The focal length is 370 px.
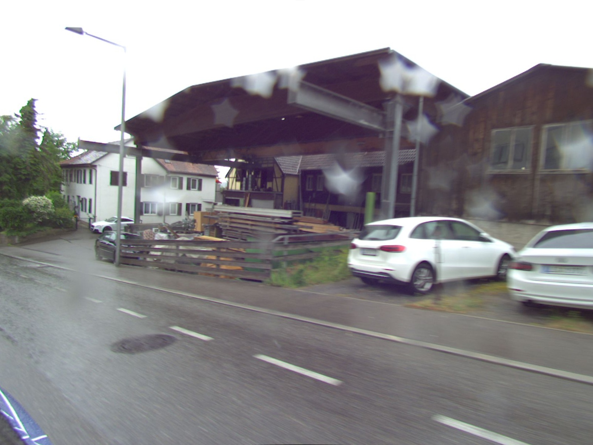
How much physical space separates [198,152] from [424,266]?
86.6 feet

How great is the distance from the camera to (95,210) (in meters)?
32.8

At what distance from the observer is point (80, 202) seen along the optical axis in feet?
120

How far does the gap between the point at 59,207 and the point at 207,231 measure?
20.7 m

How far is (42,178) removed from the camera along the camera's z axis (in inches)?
1374

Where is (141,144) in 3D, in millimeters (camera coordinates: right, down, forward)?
(-11342, -5566, 27318)

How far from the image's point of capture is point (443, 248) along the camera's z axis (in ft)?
25.1

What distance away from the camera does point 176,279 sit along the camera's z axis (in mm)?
11011

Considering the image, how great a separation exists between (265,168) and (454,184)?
23.5m

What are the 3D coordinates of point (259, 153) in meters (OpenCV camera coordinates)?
(-2.38, -4.39, 24.30)

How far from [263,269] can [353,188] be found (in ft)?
64.8

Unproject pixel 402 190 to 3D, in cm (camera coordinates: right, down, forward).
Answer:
(690, -199, 2385)

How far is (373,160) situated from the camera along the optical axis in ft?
85.5

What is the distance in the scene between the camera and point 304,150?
69.6 feet

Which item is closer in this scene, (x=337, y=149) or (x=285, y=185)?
(x=337, y=149)

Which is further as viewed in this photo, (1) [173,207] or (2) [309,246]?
(1) [173,207]

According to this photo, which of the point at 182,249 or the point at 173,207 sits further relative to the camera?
the point at 173,207

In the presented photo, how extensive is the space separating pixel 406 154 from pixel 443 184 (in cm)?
1271

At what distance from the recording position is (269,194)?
104ft

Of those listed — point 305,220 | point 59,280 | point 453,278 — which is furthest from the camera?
point 305,220

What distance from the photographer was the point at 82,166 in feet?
111

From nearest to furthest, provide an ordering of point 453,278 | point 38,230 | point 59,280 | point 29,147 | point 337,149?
point 453,278 → point 59,280 → point 337,149 → point 38,230 → point 29,147

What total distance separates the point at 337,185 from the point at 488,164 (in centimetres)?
1889
